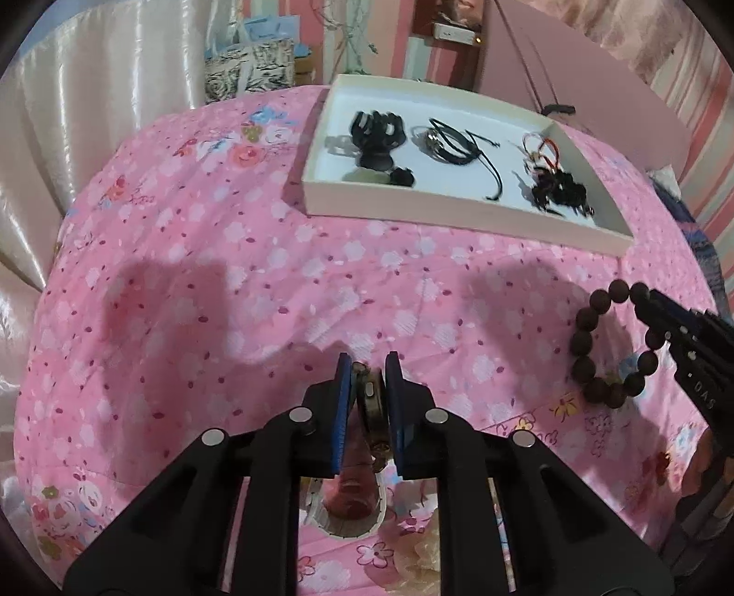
shallower of the wristwatch @ <370, 394> and the spot at <288, 338>	The wristwatch @ <370, 394>.
camera range to the spot at <399, 354>	0.16 m.
the spot at <593, 160> vs the spot at <516, 364> farther	The spot at <593, 160>.
direct distance the spot at <399, 354>–the wristwatch @ <370, 394>	0.06 m.
the spot at <363, 227> depth from viewpoint	0.20 m.
closer to camera (the spot at <564, 191> vs the spot at <240, 377>)	The spot at <240, 377>.
